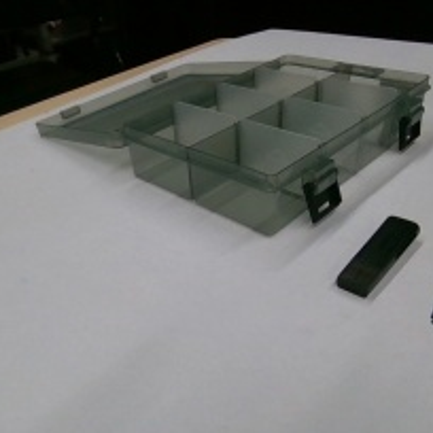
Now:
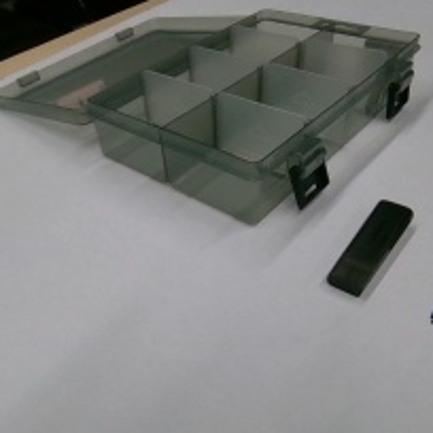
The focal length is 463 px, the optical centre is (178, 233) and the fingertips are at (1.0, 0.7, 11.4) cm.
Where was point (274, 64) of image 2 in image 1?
[294, 98]
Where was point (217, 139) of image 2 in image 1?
[239, 158]
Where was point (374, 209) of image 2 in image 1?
[383, 222]
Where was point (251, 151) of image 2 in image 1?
[269, 166]
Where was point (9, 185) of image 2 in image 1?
[48, 199]
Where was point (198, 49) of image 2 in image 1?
[225, 86]
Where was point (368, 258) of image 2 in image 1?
[375, 264]
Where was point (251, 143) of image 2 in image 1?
[270, 163]
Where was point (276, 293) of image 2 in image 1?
[288, 294]
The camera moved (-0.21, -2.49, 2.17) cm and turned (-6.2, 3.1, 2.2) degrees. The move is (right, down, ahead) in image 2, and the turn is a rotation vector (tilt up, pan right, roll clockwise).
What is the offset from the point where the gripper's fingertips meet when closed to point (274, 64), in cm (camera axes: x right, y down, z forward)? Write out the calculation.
In image 1: (294, 98)
Lens distortion: small
Corrected for the turn = (294, 98) rotated by (6.2, -3.1, -2.2) degrees = (265, 40)
Parallax in y = 40 - 64 = -24 px
Pixels from centre = 40 - 233 = -193 px
Depth = (focal length × move down - pixels from centre × move ahead) / parallax = (463 × (-2.49) - (-193) × 2.17) / (-24) = (-1152.87 - (-418.81)) / (-24) = -734.06 / (-24) = 30.6 cm
Right of the camera = (x - centre x) × depth / focal length = (274 - 178) × 30.6 / 463 = 6.3 cm
Down from the camera = (y - centre y) × depth / focal length = (64 - 233) × 30.6 / 463 = -11.2 cm
From the fingertips = (right, down, depth) - fingertips = (6.3, -11.2, 30.6) - (1.0, 0.7, 11.4) = (5.3, -11.9, 19.2) cm
Between the fingers? no
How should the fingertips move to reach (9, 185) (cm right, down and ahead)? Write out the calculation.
In image 1: (48, 199)
Lens distortion: small
Corrected for the turn = (48, 199) rotated by (6.2, -3.1, -2.2) degrees = (16, 153)
Parallax in y = 153 - 185 = -32 px
Pixels from centre = 153 - 233 = -80 px
Depth = (focal length × move down - pixels from centre × move ahead) / parallax = (463 × (-2.49) - (-80) × 2.17) / (-32) = (-1152.87 - (-173.6)) / (-32) = -979.27 / (-32) = 30.6 cm
Right of the camera = (x - centre x) × depth / focal length = (9 - 178) × 30.6 / 463 = -11.2 cm
Down from the camera = (y - centre y) × depth / focal length = (185 - 233) × 30.6 / 463 = -3.2 cm
From the fingertips = (right, down, depth) - fingertips = (-11.2, -3.2, 30.6) - (1.0, 0.7, 11.4) = (-12.2, -3.9, 19.2) cm
Between the fingers? no
